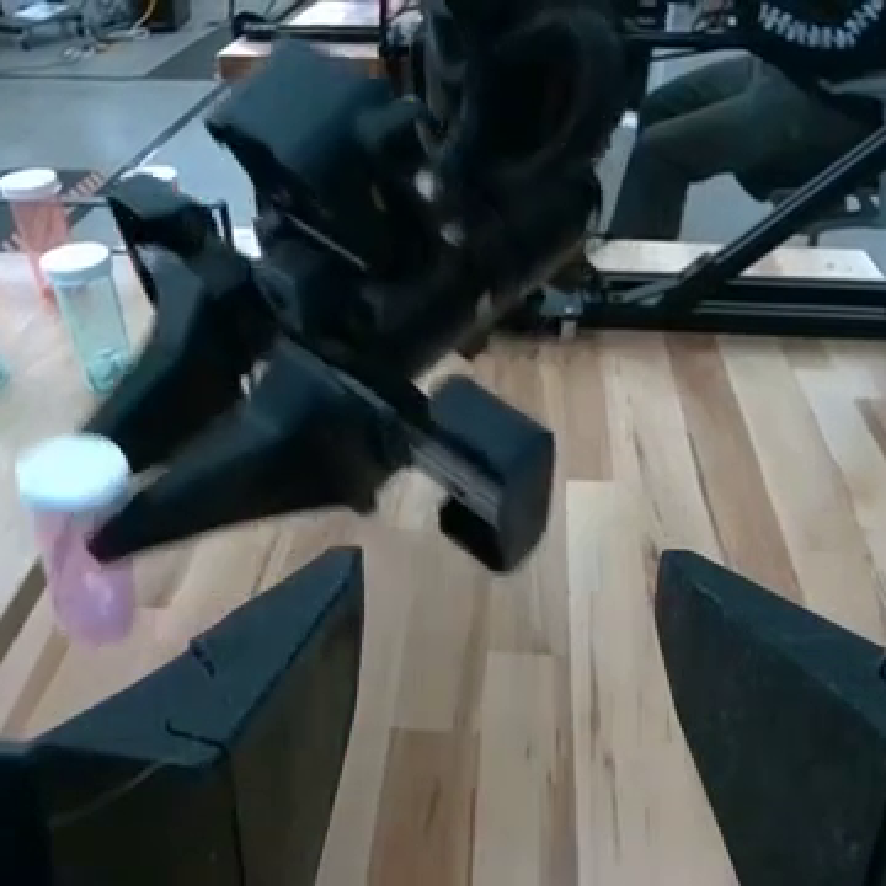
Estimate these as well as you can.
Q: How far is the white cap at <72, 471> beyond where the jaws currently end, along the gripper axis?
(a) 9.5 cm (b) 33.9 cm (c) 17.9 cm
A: (a) 9.5 cm
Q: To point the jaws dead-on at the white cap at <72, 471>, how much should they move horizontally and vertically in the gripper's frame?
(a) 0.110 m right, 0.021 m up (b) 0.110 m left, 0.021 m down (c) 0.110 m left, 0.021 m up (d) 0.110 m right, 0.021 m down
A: (b) 0.110 m left, 0.021 m down
